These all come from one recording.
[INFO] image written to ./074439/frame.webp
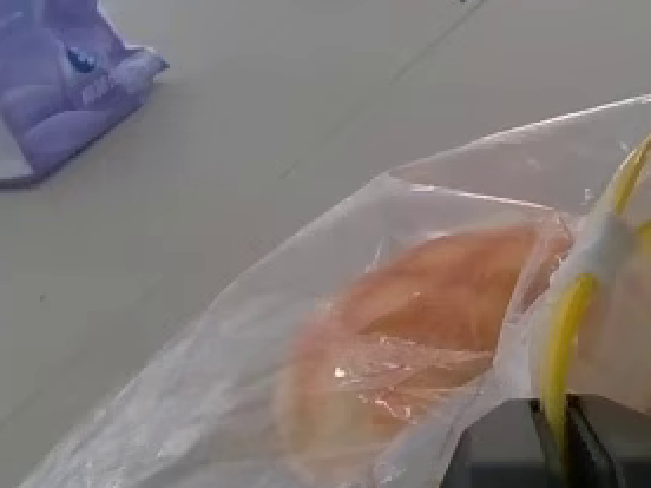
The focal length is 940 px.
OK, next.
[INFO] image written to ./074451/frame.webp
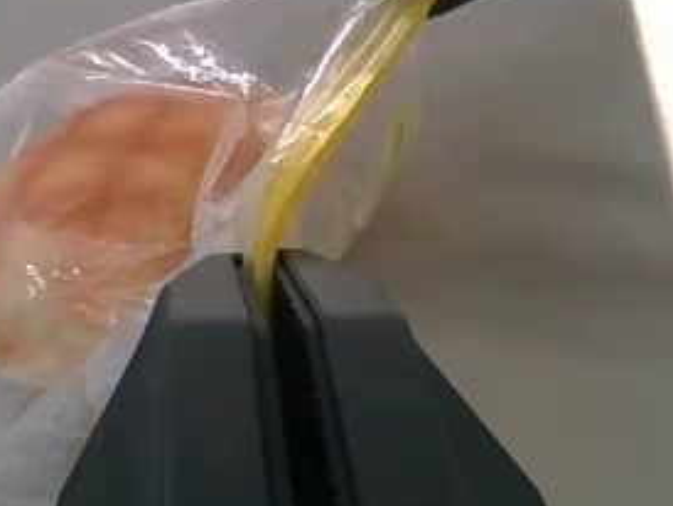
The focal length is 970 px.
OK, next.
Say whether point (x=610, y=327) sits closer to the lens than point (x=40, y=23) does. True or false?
true
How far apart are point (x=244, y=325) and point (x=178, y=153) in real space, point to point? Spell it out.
five inches
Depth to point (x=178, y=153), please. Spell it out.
eight inches
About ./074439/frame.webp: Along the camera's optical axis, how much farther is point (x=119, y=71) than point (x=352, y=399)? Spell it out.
twelve inches
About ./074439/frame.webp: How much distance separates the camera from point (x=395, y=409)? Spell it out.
seven inches
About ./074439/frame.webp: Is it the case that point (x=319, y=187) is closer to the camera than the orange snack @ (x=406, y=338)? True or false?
false
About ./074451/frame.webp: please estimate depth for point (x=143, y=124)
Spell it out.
nine inches
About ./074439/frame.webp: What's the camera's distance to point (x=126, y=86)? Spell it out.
nineteen inches
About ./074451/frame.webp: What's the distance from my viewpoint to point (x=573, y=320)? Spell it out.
nine inches
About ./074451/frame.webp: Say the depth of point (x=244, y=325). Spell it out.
three inches
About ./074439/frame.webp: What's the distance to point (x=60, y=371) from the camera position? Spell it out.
twelve inches
